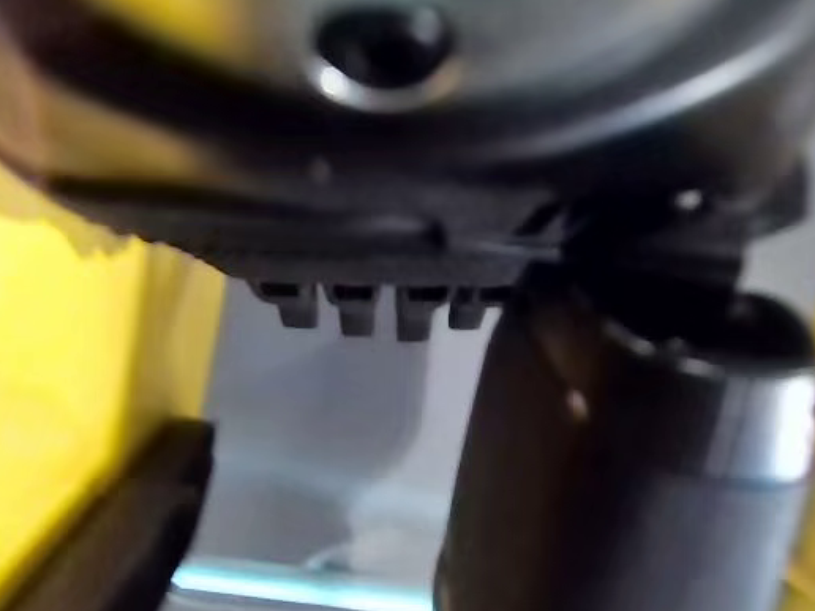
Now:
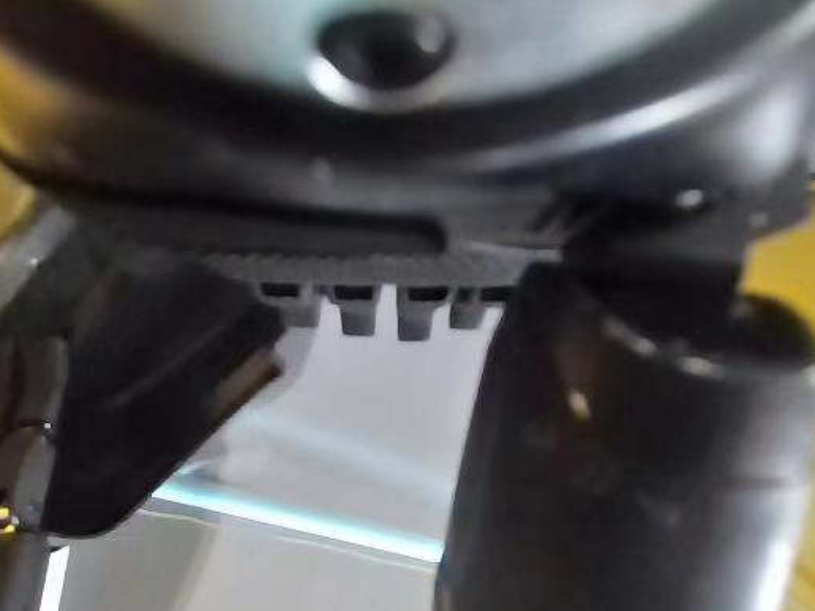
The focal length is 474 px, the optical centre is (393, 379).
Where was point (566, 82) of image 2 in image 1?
moved
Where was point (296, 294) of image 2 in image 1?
on the gripper
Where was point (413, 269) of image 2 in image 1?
on the gripper
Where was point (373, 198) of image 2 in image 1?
moved
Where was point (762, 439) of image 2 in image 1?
moved
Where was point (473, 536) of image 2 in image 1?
on the gripper
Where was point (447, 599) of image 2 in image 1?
on the gripper
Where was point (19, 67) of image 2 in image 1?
moved
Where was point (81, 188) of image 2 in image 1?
on the gripper
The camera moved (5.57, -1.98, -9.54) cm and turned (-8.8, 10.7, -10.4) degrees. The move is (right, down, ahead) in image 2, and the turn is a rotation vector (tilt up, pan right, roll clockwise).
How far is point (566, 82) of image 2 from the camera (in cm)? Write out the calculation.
Match in image 1: it moved, so can't triangulate
Estimated depth ≈ 5.2 cm
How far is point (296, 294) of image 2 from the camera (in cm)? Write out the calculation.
Match in image 1: it moves with the camera, so can't triangulate
Estimated depth ≈ 9.8 cm
